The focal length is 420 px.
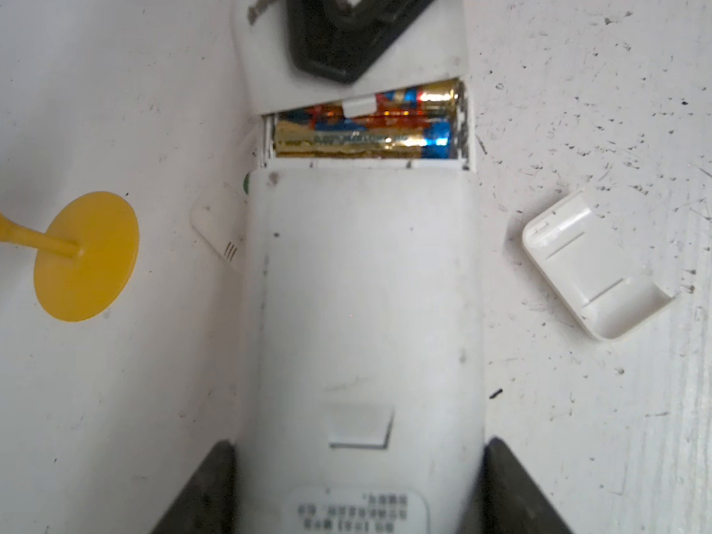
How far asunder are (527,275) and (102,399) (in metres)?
0.227

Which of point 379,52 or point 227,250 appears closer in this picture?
point 379,52

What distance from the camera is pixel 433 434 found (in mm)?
90

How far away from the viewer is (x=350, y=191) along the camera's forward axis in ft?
0.310

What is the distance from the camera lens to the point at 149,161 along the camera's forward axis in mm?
261

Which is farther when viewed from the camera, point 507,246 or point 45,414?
point 45,414

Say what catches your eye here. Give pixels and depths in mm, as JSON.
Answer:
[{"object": "white remote control", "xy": [361, 305], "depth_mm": 92}, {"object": "battery cover", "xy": [593, 266], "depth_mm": 184}]

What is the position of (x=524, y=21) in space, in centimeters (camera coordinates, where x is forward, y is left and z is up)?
(21.3, -9.0, 12.2)

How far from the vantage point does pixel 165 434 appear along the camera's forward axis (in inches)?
8.82

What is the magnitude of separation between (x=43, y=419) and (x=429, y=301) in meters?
0.253

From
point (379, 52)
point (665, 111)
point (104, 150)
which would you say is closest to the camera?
point (379, 52)

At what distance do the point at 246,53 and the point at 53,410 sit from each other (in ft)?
0.785

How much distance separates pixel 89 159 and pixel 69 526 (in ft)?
0.643

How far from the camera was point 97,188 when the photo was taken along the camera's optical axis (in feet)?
0.877

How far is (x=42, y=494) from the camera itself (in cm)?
23.6

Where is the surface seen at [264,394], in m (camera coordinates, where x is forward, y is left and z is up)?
(0.093, 0.019, -0.024)

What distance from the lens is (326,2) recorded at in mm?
75

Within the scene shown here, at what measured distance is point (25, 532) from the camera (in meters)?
0.235
